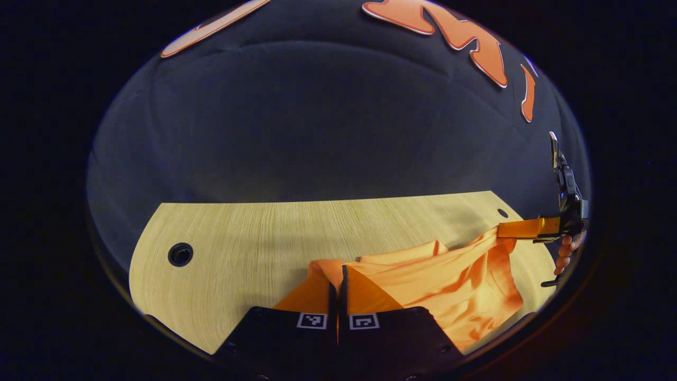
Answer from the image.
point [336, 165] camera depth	27.7 cm
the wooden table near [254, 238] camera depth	22.8 cm
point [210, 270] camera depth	15.8 cm
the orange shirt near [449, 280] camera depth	17.6 cm
